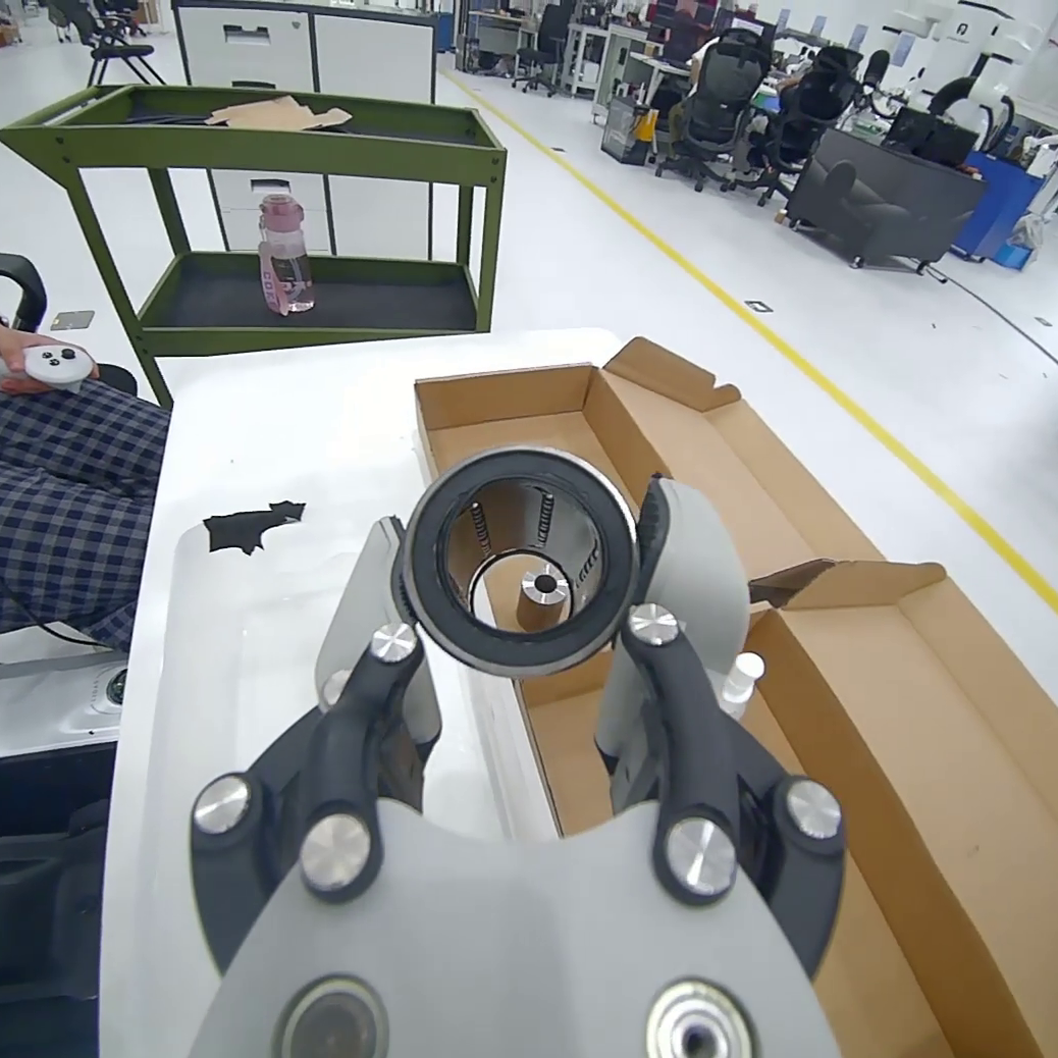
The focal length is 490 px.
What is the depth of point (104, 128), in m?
0.62
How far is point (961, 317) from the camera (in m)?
2.64
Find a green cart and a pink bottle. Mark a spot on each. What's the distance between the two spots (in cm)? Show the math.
Green cart: pixel (205, 308), depth ≈ 99.3 cm
Pink bottle: pixel (286, 270), depth ≈ 99.8 cm
Gap across the image ≈ 18.6 cm
Depth gap = 99.8 - 99.3 = 0.5 cm
Distance = √(gap across the image² + depth gap²) = √(18.6² + 0.5²) = 18.6 cm
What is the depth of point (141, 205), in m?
2.26
